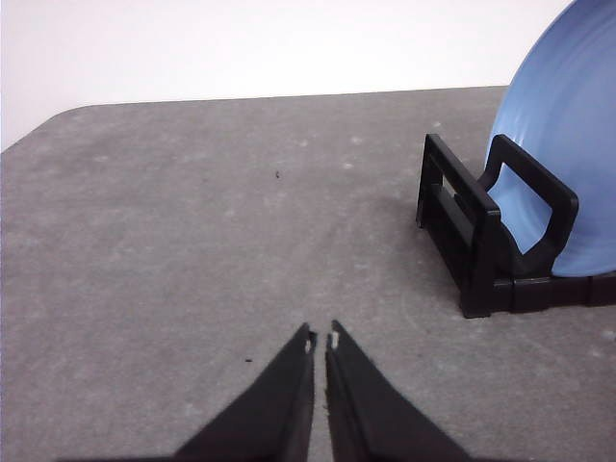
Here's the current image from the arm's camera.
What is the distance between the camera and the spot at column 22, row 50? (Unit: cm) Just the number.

65.0

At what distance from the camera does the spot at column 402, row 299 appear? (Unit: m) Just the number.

0.298

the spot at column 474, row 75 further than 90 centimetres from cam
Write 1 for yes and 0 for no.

0

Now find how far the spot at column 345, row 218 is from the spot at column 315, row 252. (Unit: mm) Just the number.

54

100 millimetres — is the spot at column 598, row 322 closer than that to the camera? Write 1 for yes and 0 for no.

0

